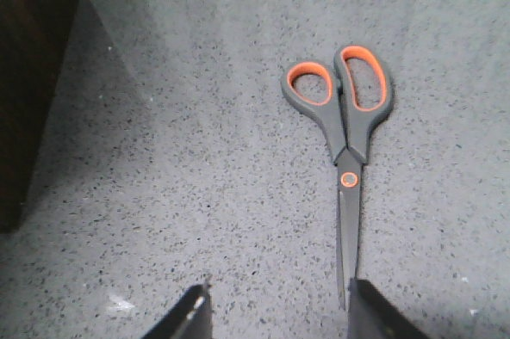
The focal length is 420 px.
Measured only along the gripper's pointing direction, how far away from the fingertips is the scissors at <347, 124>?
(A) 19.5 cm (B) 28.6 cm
(A)
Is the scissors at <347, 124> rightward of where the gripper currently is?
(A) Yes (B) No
(A)
